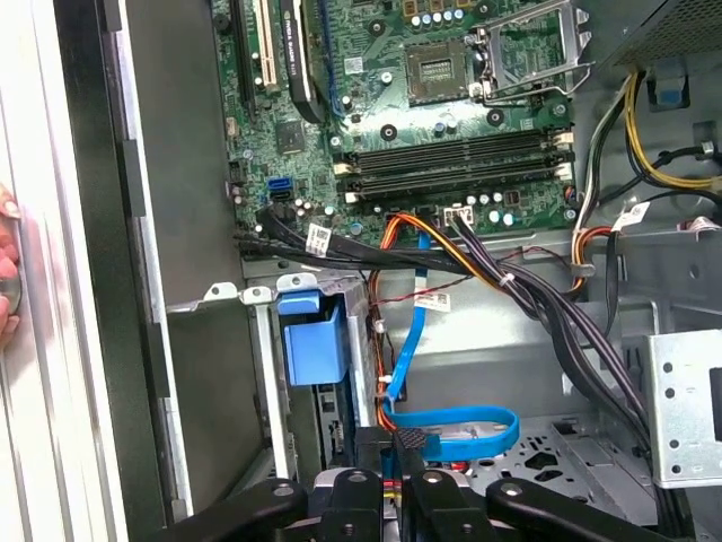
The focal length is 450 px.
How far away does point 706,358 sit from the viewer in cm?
16.9

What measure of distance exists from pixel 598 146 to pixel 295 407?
10.30 inches

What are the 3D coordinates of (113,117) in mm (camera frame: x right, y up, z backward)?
(-99, 64, -180)

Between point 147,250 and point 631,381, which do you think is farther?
point 631,381

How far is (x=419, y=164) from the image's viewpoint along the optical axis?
312mm

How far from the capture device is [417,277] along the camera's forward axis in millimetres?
281

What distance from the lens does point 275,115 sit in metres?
0.330

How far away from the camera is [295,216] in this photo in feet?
1.058

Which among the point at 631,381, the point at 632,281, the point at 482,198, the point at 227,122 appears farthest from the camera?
the point at 227,122

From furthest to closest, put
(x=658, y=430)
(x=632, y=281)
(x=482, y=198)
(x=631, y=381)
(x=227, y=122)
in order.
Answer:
1. (x=227, y=122)
2. (x=482, y=198)
3. (x=632, y=281)
4. (x=631, y=381)
5. (x=658, y=430)

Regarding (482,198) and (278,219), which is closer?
(278,219)

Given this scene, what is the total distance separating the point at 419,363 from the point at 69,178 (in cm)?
32.6

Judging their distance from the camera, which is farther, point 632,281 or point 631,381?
point 632,281

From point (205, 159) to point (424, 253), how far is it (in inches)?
6.09

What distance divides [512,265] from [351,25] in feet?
0.679

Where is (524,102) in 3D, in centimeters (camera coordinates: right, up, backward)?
(11.6, 12.1, -31.0)

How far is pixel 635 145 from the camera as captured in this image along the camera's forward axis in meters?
0.278

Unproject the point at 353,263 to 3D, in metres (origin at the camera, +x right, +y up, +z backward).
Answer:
(-0.003, 0.007, -0.267)

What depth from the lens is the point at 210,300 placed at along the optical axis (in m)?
0.194

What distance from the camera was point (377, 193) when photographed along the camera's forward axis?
0.301 meters

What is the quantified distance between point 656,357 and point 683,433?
3.1 centimetres

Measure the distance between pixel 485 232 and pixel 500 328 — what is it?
7.5cm

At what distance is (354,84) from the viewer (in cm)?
32.3
